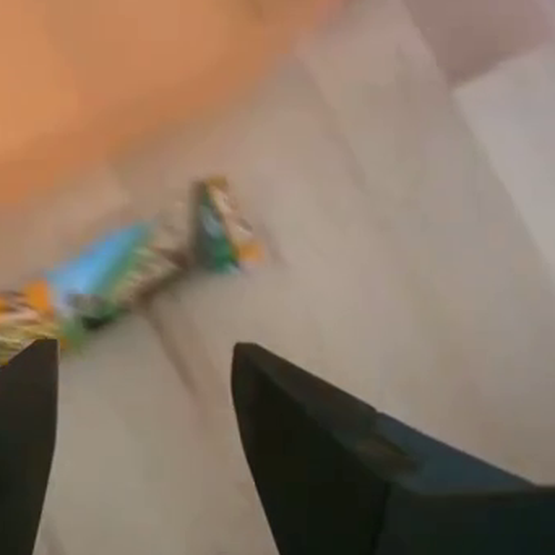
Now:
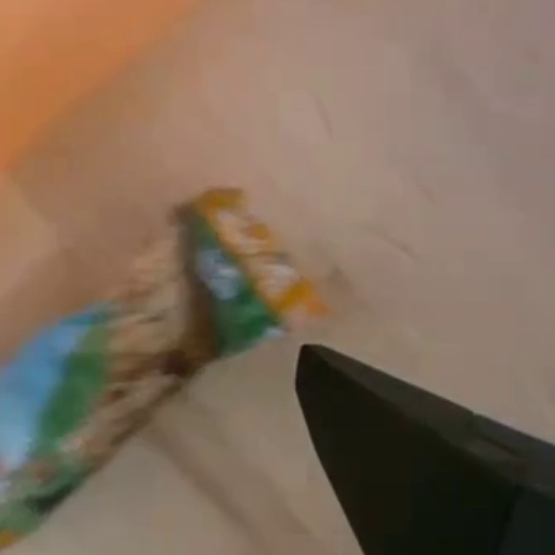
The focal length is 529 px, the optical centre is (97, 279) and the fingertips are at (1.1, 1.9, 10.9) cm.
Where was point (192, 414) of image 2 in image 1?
[175, 306]
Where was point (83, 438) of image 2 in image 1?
[123, 289]
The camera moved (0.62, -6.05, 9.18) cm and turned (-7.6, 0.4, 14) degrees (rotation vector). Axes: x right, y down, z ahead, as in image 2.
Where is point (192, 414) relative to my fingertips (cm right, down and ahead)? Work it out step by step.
Match in image 1: (175, 306)
Lens distortion: small
Without the rotation = (175, 306) rotated by (7.6, -0.4, -14) degrees = (167, 217)
Disparity in y = 217 - 414 = -197 px
Pixels from centre = 217 - 279 = -62 px
Depth = (focal length · move down - pixels from centre · move ahead) / disparity = (529 · (-6.05) - (-62) · 9.18) / (-197) = (-3200.45 - (-569.16)) / (-197) = -2631.29 / (-197) = 13.4 cm
Right of the camera = (x - centre x) · depth / focal length = (192 - 97) · 13.4 / 529 = 2.4 cm
Down from the camera = (y - centre y) · depth / focal length = (414 - 279) · 13.4 / 529 = 3.4 cm
From the fingertips = (right, down, depth) - fingertips = (2.4, 3.4, 13.4) - (1.1, 1.9, 10.9) = (1.3, 1.5, 2.5) cm
Between the fingers? no
